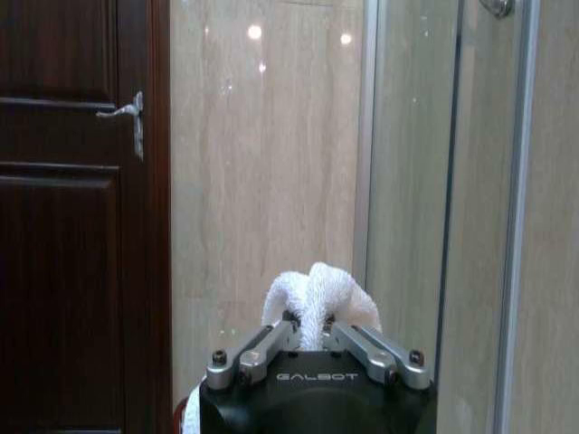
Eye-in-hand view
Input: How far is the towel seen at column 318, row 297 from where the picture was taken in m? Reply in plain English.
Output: The camera sees the towel seen at column 318, row 297 at a depth of 0.186 m.
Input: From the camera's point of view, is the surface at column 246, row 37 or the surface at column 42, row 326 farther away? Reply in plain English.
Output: Of the surface at column 42, row 326 and the surface at column 246, row 37, the one with the larger depth is the surface at column 42, row 326.
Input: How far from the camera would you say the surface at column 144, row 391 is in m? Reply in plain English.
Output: The depth of the surface at column 144, row 391 is 0.902 m.
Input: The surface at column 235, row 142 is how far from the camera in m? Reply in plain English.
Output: The distance from the camera to the surface at column 235, row 142 is 0.767 m.
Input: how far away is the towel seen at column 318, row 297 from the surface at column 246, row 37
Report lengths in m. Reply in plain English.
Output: The surface at column 246, row 37 and the towel seen at column 318, row 297 sit about 0.700 m from each other.
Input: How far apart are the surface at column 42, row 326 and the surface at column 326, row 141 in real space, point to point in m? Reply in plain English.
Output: Taking depth into account, the surface at column 42, row 326 and the surface at column 326, row 141 are 0.927 m apart.
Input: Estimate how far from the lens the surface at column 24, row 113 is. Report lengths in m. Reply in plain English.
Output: In this image, the depth of the surface at column 24, row 113 is roughly 0.821 m.
